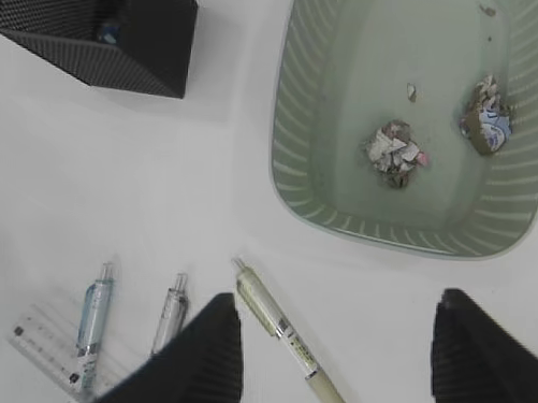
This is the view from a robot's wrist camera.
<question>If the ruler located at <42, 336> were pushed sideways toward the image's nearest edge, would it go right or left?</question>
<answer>Left.</answer>
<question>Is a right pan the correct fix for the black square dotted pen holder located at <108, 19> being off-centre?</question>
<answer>No.</answer>
